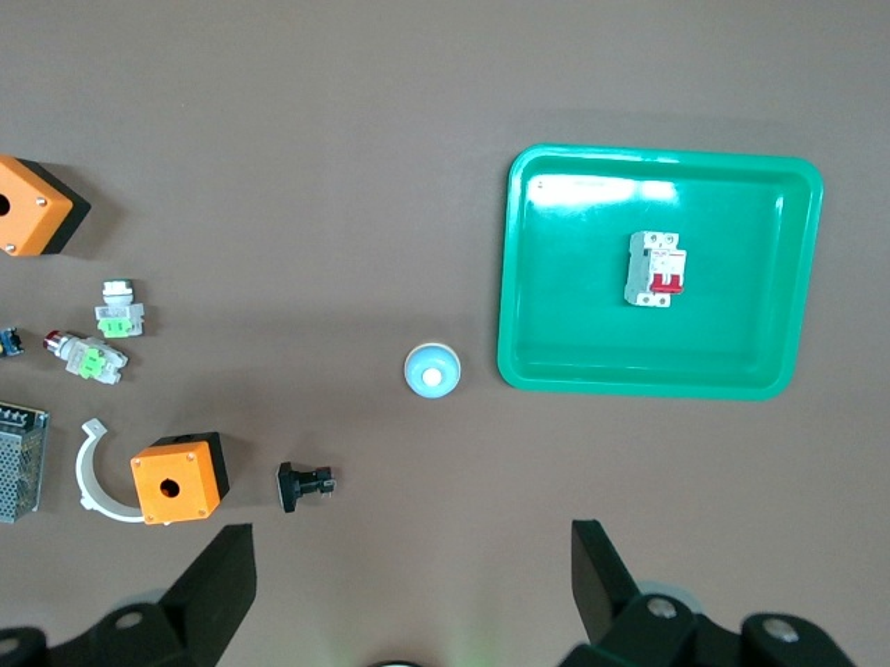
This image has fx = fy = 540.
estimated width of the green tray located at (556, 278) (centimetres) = 33.6
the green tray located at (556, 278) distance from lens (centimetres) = 60.8
